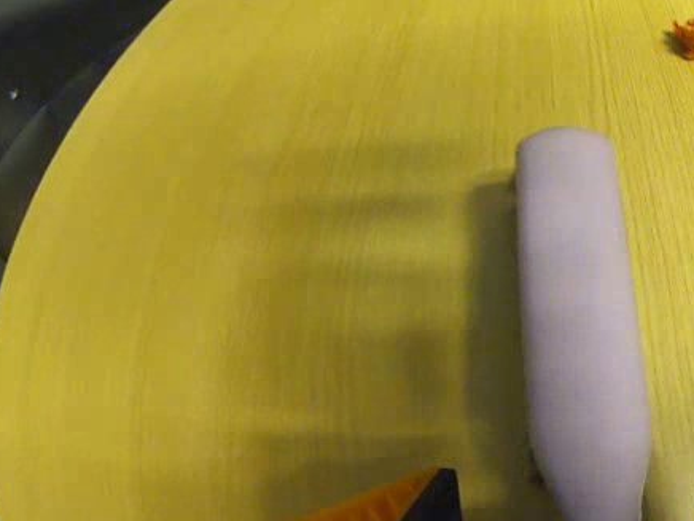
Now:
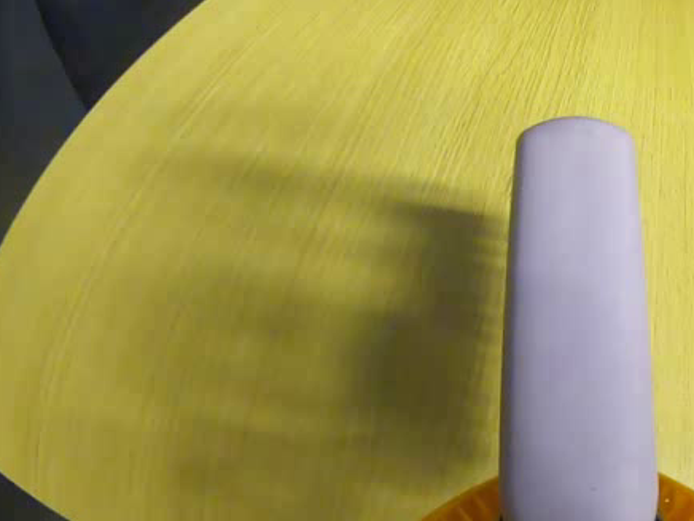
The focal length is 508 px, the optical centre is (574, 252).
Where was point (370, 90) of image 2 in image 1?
[197, 253]
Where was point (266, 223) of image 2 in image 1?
[158, 451]
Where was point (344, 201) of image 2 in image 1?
[209, 410]
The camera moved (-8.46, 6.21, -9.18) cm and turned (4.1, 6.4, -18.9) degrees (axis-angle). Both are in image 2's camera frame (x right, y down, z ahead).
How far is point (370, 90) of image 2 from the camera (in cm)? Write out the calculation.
In image 1: (197, 253)
Lens distortion: too large to triangulate
Estimated depth ≈ 28.4 cm
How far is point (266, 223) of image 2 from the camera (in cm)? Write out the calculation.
In image 1: (158, 451)
Lens distortion: too large to triangulate
Estimated depth ≈ 22.5 cm
